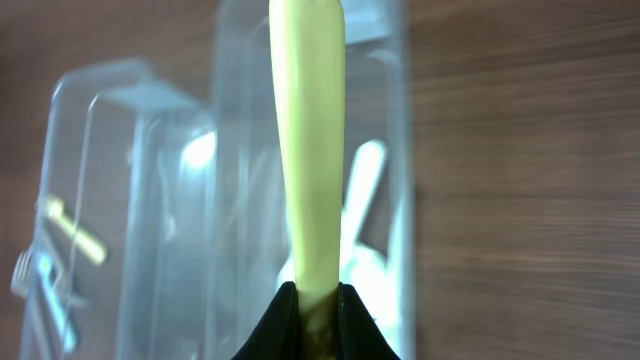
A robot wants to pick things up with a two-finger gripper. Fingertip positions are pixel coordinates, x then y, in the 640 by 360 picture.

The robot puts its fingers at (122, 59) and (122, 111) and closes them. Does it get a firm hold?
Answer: Yes

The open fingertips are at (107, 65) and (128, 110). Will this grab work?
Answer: Yes

